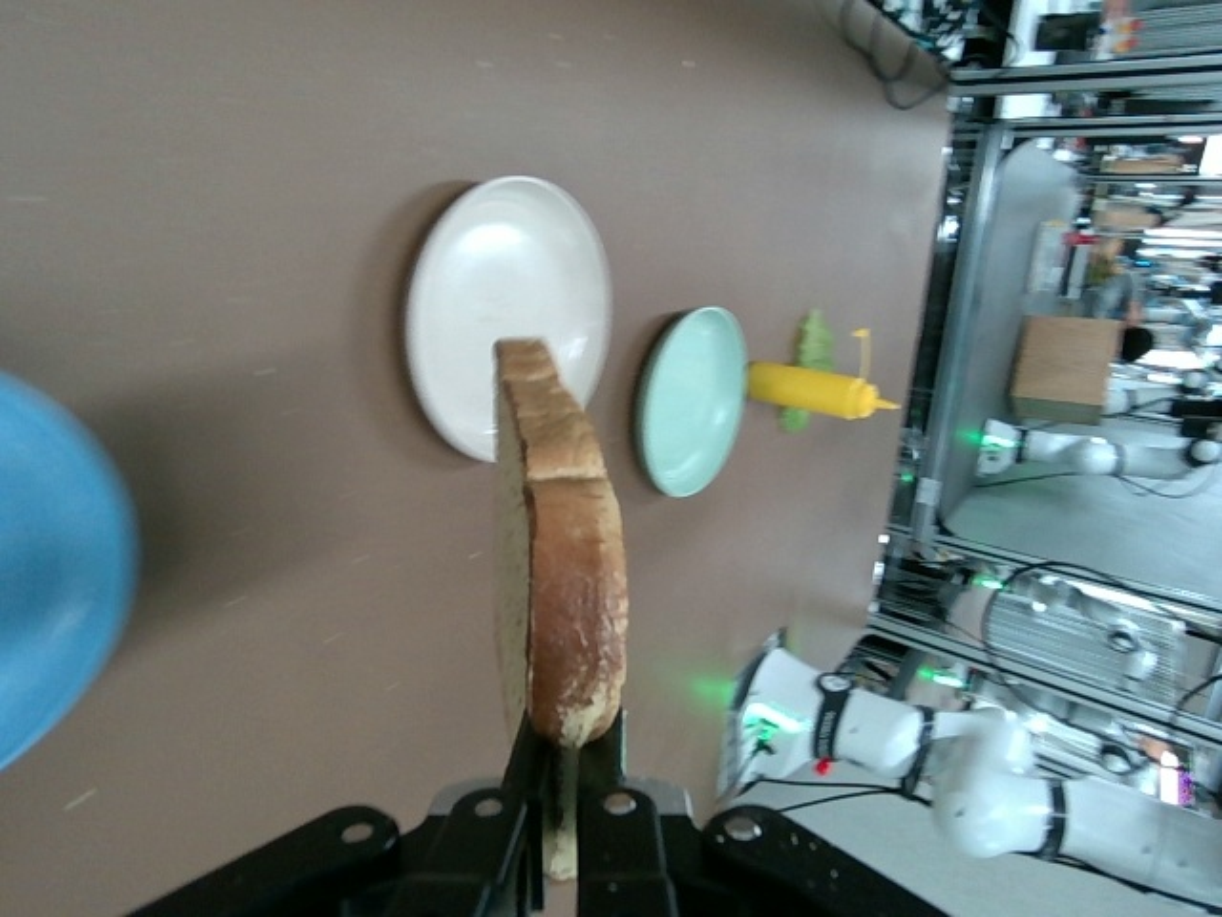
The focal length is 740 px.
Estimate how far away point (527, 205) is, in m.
0.526
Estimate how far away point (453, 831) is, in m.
0.110
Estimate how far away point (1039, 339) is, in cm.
309.2
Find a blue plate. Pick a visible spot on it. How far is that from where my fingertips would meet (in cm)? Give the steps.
Where the fingertips would meet: pixel (571, 746), depth: about 16.4 cm
Blue plate: pixel (694, 386), depth: about 80.6 cm
Forward = object depth - fingertip depth = 80.6 - 16.4 = 64.2 cm
Right of the fingertips: about 9.3 cm
Down from the fingertips: about -14.9 cm
Total distance = sqrt(forward^2 + right^2 + down^2) = sqrt(64.2^2 + 9.3^2 + (-14.9)^2) = 66.6 cm
